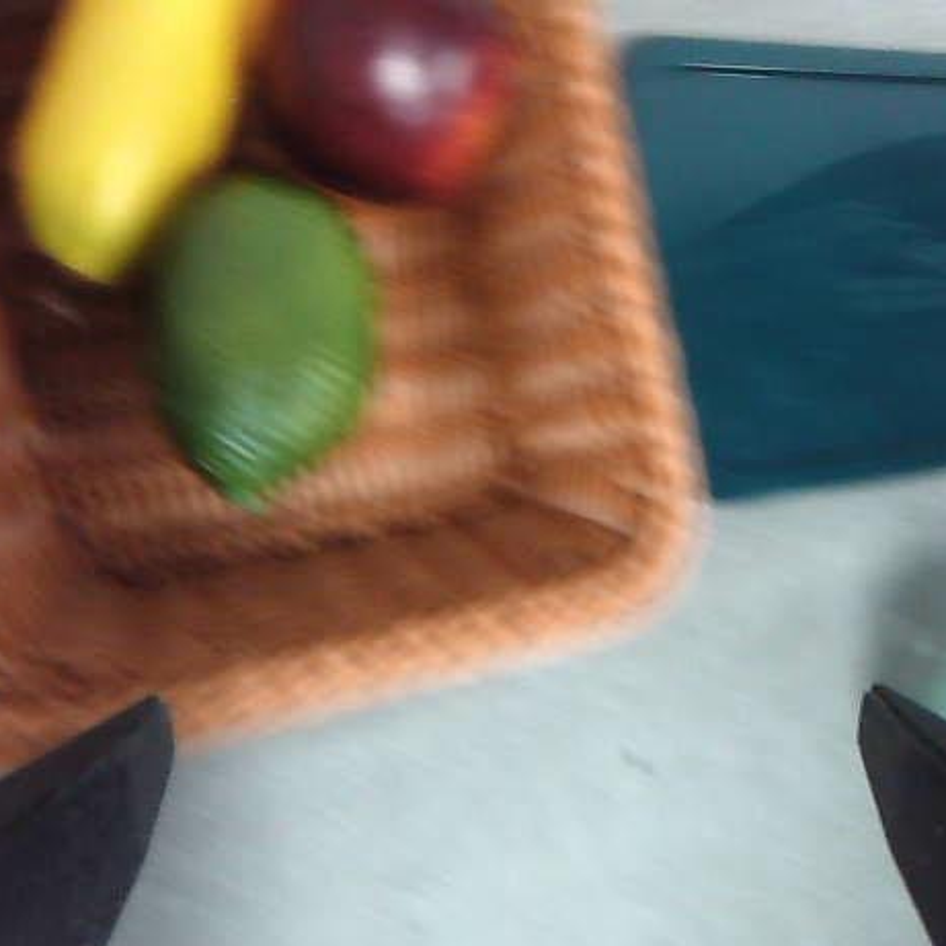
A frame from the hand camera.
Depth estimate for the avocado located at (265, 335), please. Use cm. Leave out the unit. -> 23.0
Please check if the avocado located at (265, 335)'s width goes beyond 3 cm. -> yes
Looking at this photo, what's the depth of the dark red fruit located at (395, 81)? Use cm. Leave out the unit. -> 23.7
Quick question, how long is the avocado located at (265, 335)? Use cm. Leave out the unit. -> 8.2
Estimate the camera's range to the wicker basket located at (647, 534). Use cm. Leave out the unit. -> 25.6
